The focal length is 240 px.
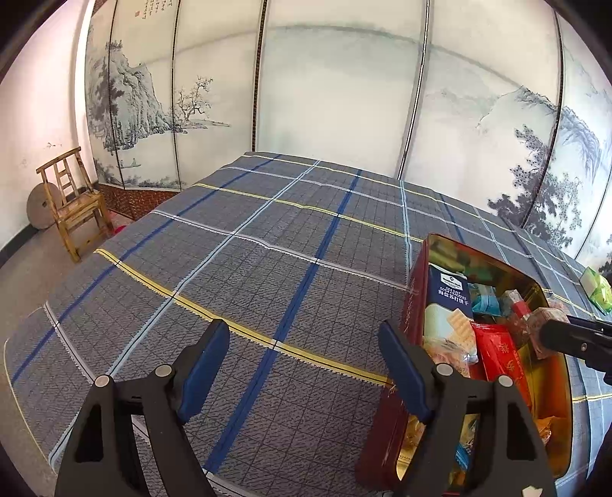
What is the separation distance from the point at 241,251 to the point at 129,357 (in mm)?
157

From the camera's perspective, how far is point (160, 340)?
153 mm

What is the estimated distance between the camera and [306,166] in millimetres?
507

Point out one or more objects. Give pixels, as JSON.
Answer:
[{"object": "wooden chair", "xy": [73, 203]}, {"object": "held packet", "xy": [545, 319]}, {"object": "green packet", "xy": [595, 285]}, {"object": "tin", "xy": [415, 291]}]

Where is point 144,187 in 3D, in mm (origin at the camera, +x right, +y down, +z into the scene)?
(-929, -419, 1094)

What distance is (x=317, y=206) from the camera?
346 millimetres

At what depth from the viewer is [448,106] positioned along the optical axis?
1.536 feet

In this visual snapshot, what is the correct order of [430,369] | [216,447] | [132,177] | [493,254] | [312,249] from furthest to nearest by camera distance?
[132,177] → [493,254] → [312,249] → [216,447] → [430,369]

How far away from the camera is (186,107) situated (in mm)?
751

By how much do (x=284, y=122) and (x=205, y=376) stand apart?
76.0 centimetres

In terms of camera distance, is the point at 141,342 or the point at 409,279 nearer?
the point at 141,342

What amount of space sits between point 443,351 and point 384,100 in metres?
0.661

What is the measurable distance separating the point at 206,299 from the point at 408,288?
7.45 inches

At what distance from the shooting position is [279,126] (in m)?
0.675

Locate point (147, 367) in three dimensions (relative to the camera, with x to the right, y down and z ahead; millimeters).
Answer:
(-116, 79, 132)

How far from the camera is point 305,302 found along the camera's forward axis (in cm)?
20.1

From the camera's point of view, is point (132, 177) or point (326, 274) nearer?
point (326, 274)

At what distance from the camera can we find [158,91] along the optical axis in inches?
28.53
